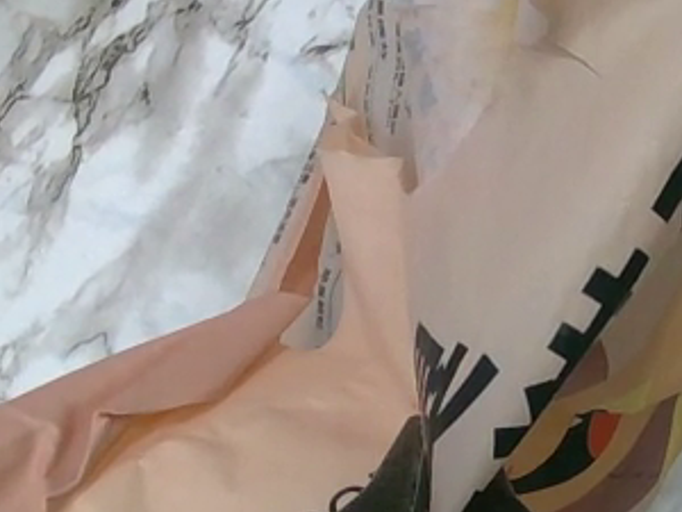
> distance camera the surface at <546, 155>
about 4 in
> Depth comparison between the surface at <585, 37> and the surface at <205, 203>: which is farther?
the surface at <205, 203>
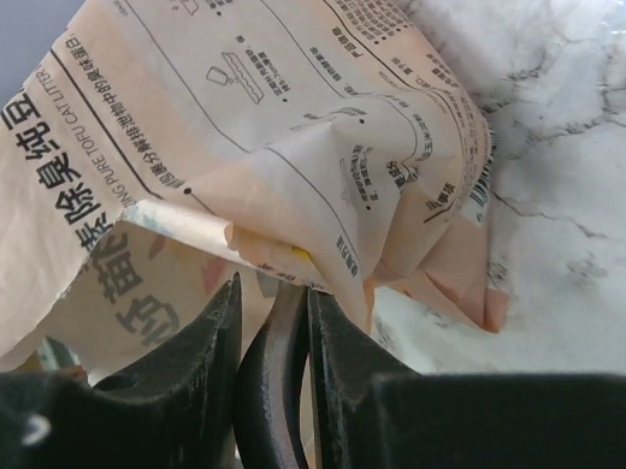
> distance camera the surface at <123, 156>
about 6 in
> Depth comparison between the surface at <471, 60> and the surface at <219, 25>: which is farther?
the surface at <471, 60>
